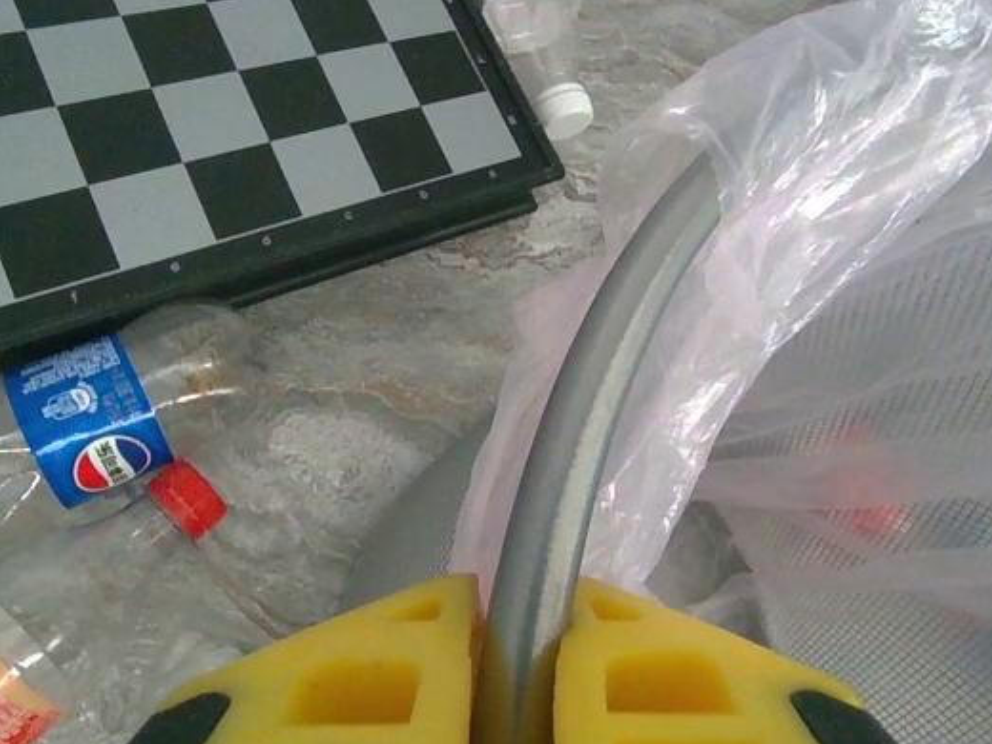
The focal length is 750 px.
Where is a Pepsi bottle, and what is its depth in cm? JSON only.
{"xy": [14, 456], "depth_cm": 26.1}
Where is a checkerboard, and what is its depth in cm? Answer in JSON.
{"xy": [239, 115], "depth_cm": 34.4}
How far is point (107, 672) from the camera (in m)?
0.294
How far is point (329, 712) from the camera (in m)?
0.070
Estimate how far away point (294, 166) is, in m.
0.345
